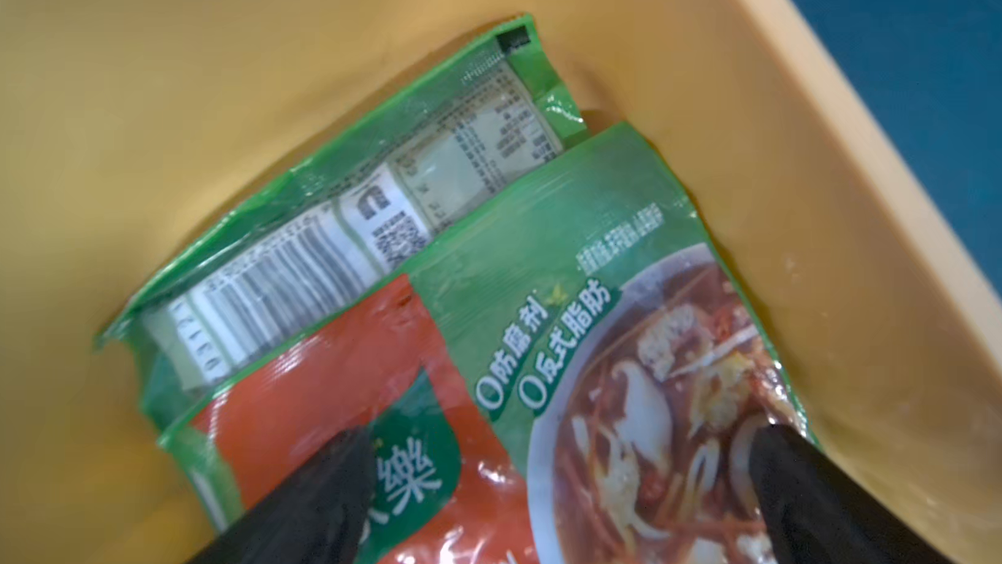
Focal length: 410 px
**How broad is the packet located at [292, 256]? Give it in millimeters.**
Best guess: 31 millimeters.

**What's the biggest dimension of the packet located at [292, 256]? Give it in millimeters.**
114 millimeters, roughly.

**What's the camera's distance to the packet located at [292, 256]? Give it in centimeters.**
It's roughly 9.2 centimeters from the lens.

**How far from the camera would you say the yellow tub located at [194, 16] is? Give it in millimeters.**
Its depth is about 72 millimeters.

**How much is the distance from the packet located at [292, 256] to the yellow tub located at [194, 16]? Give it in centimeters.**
4.5 centimeters or so.

